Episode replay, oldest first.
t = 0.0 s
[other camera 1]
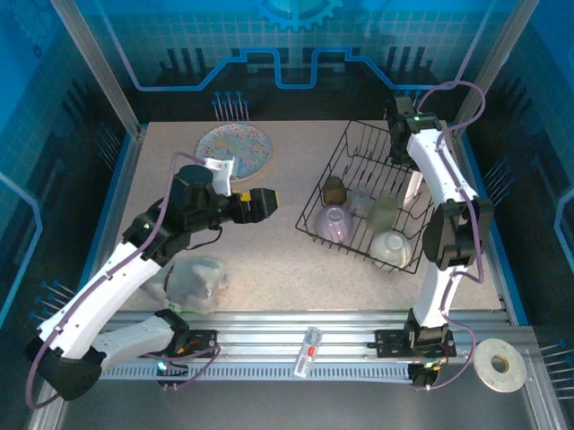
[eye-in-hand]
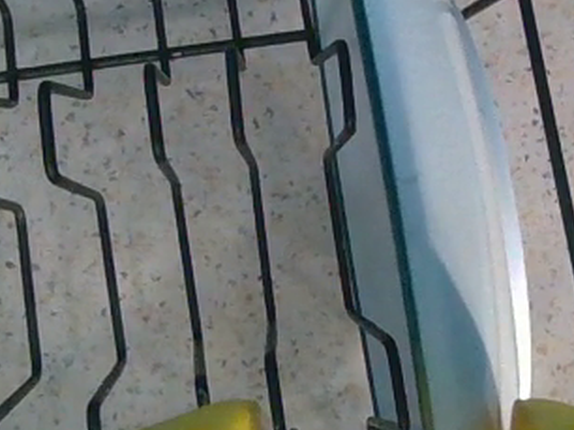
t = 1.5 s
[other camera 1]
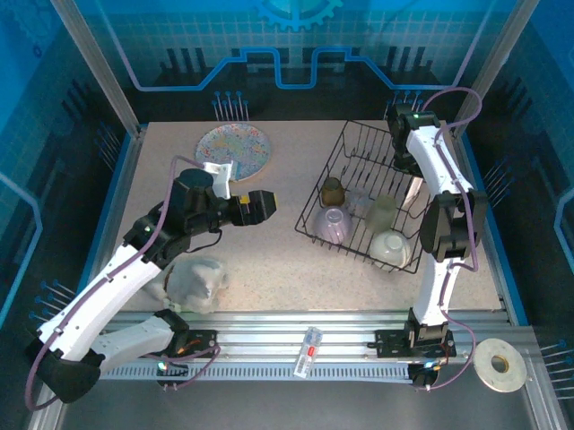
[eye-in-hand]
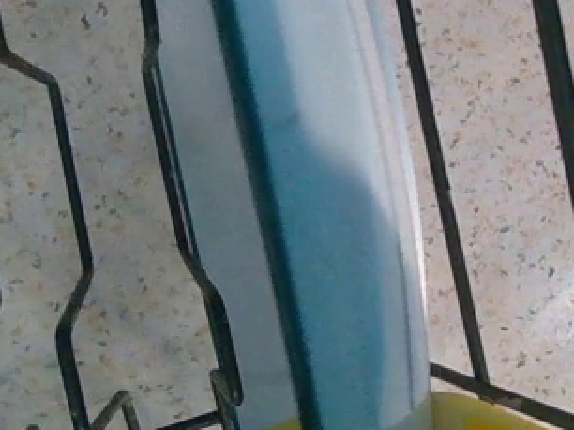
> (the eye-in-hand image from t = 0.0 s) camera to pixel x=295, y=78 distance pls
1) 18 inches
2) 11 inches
2
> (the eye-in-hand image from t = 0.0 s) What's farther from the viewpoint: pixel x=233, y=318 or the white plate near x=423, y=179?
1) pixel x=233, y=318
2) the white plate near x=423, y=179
1
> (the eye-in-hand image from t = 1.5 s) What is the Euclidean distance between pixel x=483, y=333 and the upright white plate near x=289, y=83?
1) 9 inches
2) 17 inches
1
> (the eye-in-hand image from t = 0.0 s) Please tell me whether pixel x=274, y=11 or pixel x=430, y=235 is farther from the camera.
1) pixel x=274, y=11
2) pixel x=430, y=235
1
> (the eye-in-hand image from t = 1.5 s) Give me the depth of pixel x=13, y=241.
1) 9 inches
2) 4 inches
1
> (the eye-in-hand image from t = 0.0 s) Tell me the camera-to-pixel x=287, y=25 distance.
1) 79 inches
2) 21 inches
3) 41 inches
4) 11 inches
4
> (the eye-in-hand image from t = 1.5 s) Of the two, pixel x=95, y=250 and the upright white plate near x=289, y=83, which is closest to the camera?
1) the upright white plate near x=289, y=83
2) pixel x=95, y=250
1
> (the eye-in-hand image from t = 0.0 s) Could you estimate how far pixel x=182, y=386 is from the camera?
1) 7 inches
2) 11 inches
2
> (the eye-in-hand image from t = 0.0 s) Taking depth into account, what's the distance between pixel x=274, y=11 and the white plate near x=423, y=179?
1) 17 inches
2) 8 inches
2
